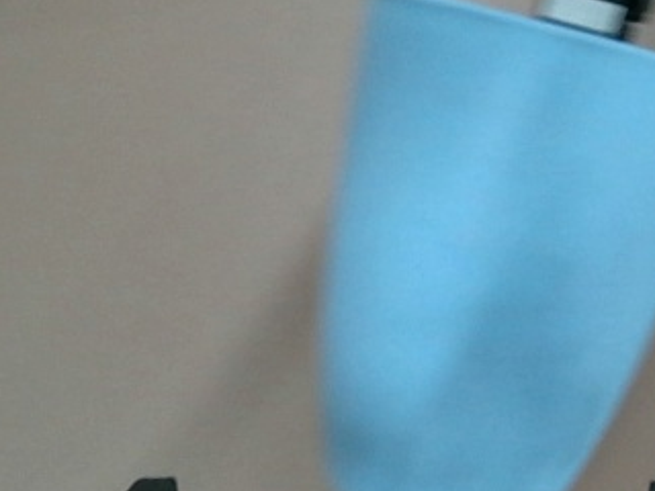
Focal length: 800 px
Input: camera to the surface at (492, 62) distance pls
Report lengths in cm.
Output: 15.1 cm
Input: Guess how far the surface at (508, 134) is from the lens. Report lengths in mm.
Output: 155 mm
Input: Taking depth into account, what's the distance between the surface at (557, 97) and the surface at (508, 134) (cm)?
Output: 1.2 cm
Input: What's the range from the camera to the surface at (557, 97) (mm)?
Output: 150 mm
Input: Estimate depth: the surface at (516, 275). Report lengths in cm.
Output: 17.1 cm
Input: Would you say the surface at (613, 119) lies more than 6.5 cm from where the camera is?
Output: Yes
